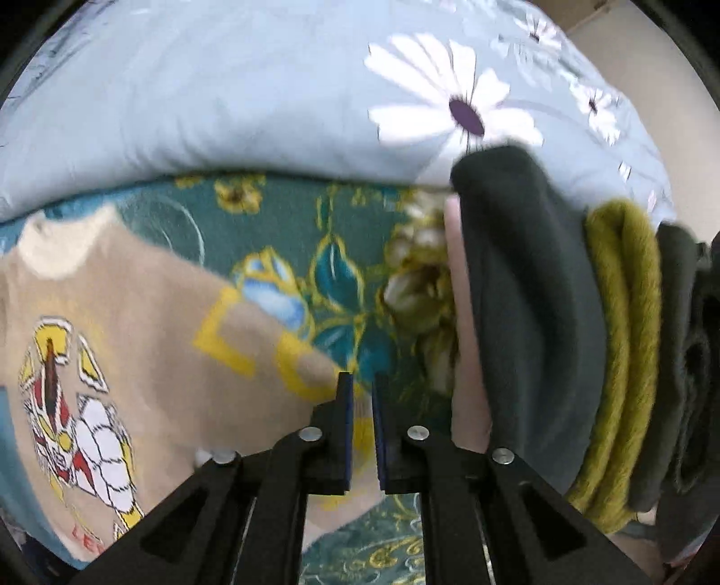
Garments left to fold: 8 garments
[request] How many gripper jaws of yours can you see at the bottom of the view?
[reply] Two jaws
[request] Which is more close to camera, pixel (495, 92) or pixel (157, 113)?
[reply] pixel (157, 113)
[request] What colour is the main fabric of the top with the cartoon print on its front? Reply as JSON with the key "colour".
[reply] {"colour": "beige"}
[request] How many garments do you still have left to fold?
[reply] I have 8 garments left to fold.
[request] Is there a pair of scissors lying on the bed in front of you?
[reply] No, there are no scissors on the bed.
